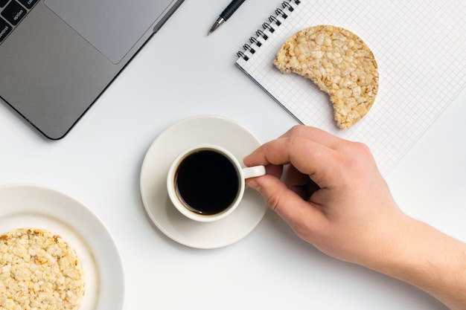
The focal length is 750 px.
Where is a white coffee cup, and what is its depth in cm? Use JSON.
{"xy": [208, 182], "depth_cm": 65.4}
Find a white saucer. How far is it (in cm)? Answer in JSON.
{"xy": [158, 186], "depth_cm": 66.9}
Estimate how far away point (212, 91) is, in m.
0.686
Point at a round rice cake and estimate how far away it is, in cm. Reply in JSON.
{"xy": [334, 68], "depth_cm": 68.1}
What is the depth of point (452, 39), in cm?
69.5
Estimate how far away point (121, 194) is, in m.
0.682
